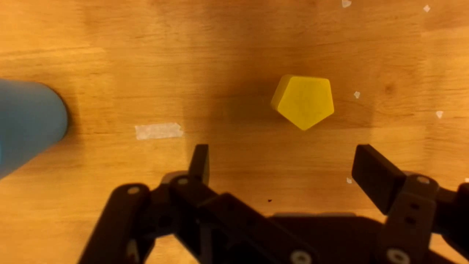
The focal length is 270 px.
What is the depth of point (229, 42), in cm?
23.1
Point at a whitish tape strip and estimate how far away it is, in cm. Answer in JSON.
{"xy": [158, 131], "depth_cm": 24.7}
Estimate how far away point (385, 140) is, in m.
0.245
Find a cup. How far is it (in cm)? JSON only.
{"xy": [31, 117], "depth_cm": 18.7}
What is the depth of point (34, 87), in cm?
21.2
